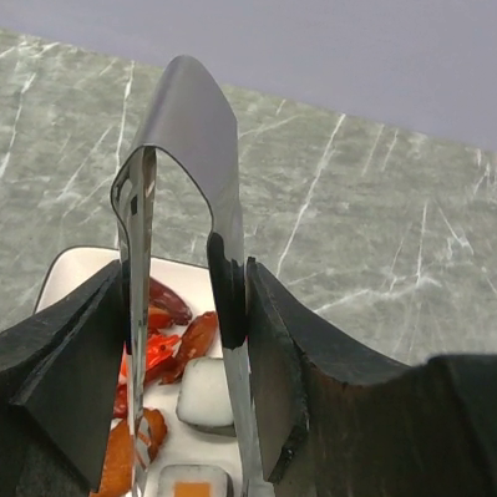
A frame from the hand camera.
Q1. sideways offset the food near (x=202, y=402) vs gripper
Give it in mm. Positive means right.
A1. +5

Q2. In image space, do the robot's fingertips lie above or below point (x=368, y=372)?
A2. above

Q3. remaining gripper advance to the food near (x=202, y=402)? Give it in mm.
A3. 22

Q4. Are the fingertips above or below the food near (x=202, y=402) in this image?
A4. above

